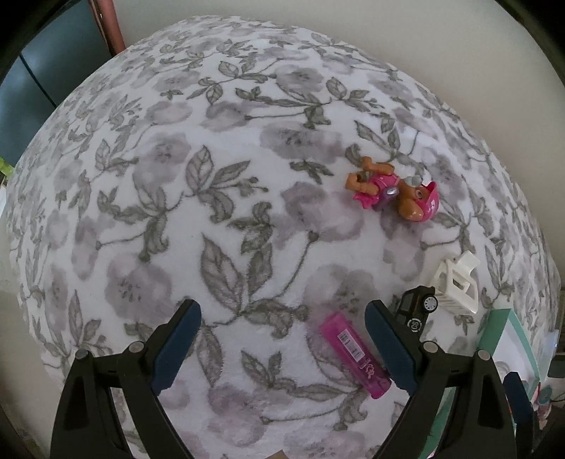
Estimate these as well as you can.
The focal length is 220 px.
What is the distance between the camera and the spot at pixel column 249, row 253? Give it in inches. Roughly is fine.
I'd estimate 6 in.
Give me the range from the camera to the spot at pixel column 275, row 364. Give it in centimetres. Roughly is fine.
It's roughly 14 cm from the lens.
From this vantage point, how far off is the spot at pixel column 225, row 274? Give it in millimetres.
Looks like 152 mm.
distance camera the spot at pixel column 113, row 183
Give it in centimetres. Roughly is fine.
It's 17 cm away.
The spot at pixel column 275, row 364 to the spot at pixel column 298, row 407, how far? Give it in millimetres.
Best guess: 42 mm.
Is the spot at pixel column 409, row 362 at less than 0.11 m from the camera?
yes
